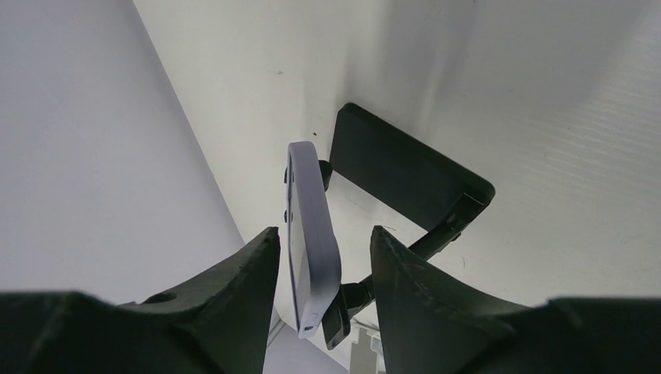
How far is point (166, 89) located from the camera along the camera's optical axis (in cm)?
39.4

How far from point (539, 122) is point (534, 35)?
0.042 metres

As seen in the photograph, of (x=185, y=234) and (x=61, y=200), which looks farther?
(x=185, y=234)

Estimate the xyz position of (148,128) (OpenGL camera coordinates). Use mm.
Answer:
(-219, 74, -402)

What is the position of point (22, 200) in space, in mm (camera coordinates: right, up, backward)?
(-308, -11, -333)

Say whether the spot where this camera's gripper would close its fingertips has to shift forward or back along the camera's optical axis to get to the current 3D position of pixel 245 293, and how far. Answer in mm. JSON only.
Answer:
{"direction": "back", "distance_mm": 69}

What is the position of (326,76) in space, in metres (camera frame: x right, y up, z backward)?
(-0.003, 0.076, -0.226)

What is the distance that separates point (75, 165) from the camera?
0.358m

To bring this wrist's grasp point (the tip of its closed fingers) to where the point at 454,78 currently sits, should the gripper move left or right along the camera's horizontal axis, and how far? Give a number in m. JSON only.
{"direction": "right", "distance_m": 0.065}

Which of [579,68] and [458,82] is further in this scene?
[458,82]

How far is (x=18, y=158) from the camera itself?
31.5 cm

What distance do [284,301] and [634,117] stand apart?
2.627 ft

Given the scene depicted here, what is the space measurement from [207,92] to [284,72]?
5.10 inches

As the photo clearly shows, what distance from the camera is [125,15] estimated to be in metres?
0.326

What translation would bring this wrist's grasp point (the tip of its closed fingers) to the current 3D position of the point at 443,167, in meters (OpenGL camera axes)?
(0.071, 0.032, -0.060)

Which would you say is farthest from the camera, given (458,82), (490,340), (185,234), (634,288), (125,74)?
(185,234)

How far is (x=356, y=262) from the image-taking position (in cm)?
40.6

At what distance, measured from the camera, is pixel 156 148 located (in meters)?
0.423

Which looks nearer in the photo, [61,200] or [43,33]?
[43,33]

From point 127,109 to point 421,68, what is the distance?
0.338 m

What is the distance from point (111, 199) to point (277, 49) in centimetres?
30.6

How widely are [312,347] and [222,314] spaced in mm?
1065

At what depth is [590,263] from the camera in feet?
0.655

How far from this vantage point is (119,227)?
0.432 m

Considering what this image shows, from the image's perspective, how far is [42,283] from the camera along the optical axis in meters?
0.383

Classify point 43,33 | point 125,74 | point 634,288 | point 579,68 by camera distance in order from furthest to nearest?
point 125,74 > point 43,33 > point 634,288 > point 579,68

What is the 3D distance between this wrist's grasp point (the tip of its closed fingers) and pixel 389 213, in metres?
0.152
